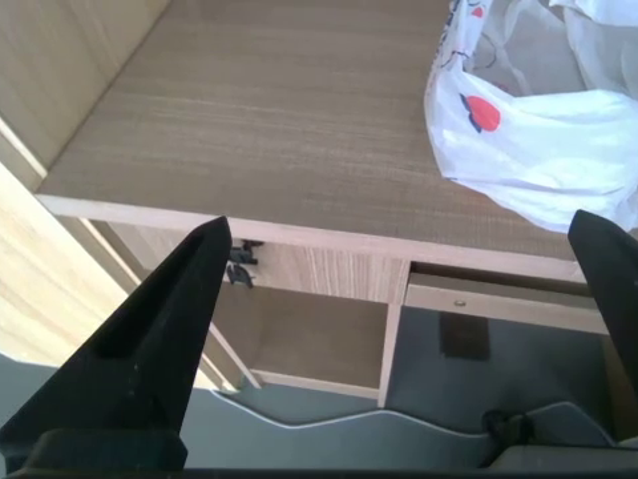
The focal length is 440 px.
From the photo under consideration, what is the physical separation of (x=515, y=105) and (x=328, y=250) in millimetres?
185

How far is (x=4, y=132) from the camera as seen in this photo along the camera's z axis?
1.106ft

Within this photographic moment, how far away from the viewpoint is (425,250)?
1.040 ft

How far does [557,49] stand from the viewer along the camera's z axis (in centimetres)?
41.6

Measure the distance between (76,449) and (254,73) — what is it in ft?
1.354

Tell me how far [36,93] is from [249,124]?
0.160m

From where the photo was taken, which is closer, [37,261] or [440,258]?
[440,258]

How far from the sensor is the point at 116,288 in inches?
20.32

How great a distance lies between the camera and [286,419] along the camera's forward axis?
34.20 inches

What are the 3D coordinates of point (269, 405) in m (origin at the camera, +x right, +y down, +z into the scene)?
(-0.099, 0.335, 0.888)

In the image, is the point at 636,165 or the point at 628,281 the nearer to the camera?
the point at 628,281

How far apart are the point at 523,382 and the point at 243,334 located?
0.576 meters

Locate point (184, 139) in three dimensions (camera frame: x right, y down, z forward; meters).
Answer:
(-0.114, -0.085, 0.384)

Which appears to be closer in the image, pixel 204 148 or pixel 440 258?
pixel 440 258

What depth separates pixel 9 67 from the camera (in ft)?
1.089

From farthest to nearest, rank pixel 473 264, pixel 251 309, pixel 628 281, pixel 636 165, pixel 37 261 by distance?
pixel 251 309
pixel 37 261
pixel 473 264
pixel 636 165
pixel 628 281

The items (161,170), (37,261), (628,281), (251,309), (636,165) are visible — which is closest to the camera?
(628,281)

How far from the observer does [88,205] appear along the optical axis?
1.181 feet

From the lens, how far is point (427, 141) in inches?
14.44

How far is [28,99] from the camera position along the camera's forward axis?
350mm

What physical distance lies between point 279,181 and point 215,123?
9.2 cm

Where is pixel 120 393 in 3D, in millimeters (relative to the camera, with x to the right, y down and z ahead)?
(-32, 25, 74)

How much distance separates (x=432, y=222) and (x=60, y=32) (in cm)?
33.1
